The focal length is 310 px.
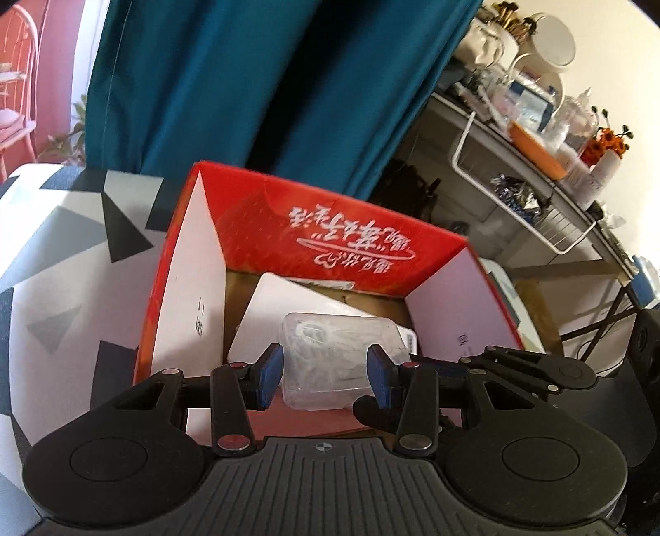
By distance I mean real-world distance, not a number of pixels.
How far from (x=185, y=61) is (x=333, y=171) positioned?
0.878 ft

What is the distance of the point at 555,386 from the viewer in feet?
0.45

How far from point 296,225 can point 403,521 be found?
26.4cm

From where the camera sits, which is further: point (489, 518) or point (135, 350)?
point (135, 350)

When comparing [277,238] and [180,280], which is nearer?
[180,280]

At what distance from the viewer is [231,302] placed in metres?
0.29

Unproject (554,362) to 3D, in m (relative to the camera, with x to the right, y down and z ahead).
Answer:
(0.155, 0.057, 0.159)

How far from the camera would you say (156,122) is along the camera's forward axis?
0.32m

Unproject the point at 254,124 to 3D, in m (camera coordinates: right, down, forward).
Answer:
(-0.091, -0.201, 0.359)

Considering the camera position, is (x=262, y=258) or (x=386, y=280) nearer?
(x=262, y=258)

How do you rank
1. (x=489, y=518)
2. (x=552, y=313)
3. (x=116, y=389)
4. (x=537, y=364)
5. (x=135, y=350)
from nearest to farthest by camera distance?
(x=489, y=518)
(x=537, y=364)
(x=116, y=389)
(x=135, y=350)
(x=552, y=313)

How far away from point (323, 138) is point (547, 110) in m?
0.67

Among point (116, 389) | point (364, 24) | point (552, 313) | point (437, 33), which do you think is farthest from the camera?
point (552, 313)

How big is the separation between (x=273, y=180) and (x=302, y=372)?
0.547ft

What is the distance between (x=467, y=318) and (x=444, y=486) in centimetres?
29.3

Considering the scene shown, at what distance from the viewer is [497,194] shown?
54.4 centimetres

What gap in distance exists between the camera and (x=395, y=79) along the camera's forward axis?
1.100 ft

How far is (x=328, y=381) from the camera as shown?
0.479 ft

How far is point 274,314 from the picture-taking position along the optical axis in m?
0.27

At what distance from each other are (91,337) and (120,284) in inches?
2.59

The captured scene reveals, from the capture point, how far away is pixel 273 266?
1.034 feet

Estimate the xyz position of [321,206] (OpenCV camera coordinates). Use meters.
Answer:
(-0.003, -0.064, 0.273)

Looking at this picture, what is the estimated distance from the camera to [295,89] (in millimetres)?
357
